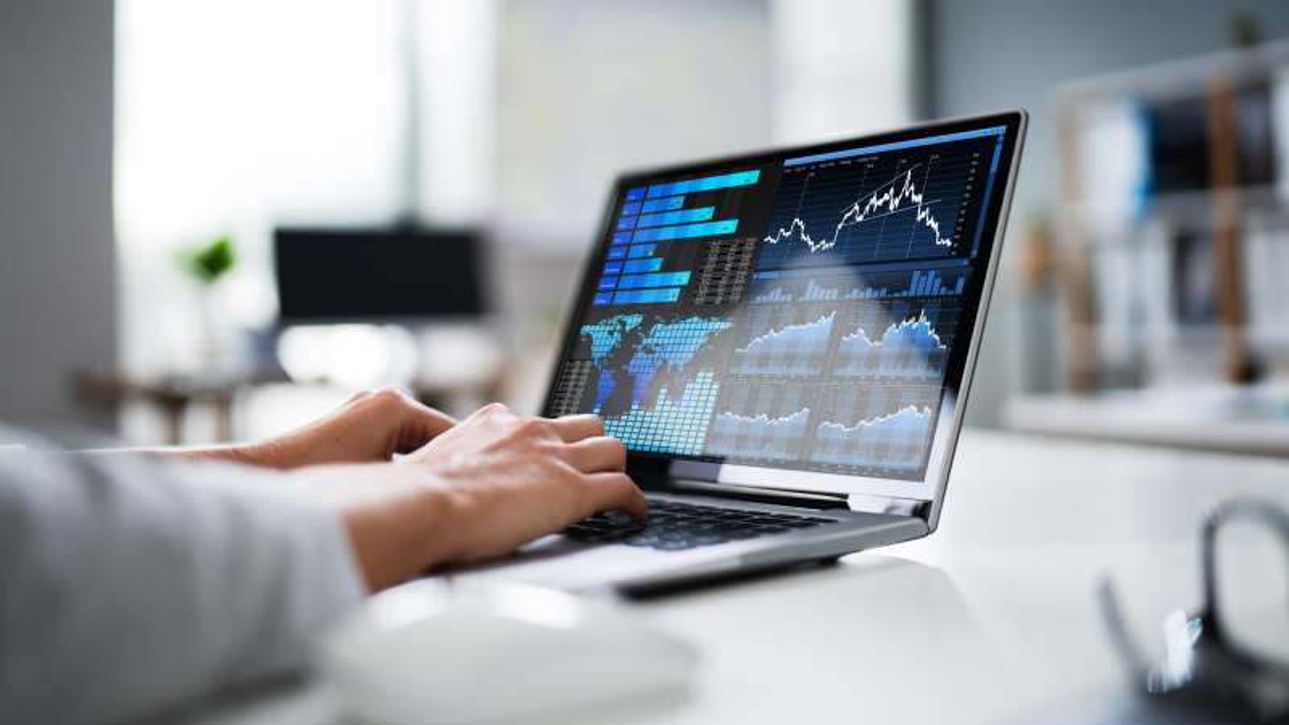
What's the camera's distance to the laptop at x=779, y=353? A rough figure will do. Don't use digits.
One hundred two centimetres.
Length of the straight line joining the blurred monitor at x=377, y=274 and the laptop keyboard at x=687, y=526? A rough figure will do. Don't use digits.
Two hundred eighty centimetres.
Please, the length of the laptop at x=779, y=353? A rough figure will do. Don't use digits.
Forty-one centimetres.
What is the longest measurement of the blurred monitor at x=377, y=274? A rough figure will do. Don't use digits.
Forty-six centimetres.
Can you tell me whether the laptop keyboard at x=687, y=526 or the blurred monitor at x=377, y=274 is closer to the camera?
The laptop keyboard.
